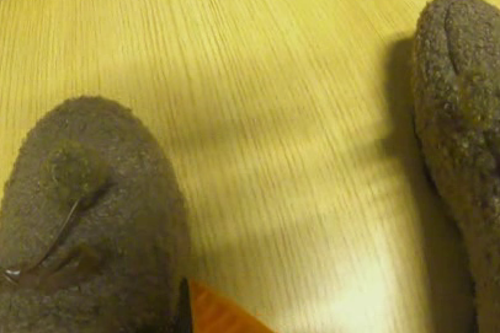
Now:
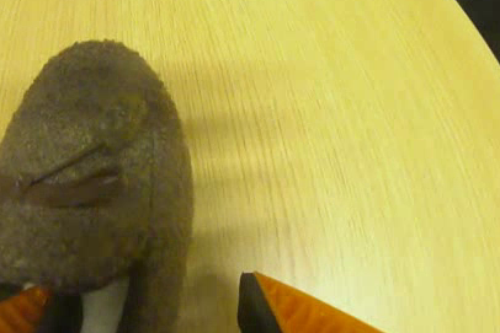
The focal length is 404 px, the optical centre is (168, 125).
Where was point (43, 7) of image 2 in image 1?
out of view
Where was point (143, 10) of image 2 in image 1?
out of view
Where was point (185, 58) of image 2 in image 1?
hidden
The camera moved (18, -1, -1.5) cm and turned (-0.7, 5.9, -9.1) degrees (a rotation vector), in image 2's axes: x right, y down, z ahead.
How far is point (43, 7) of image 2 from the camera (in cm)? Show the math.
In image 1: out of view, so can't triangulate
Estimated depth ≈ 27.3 cm
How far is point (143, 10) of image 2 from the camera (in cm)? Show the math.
In image 1: out of view, so can't triangulate
Estimated depth ≈ 26.3 cm
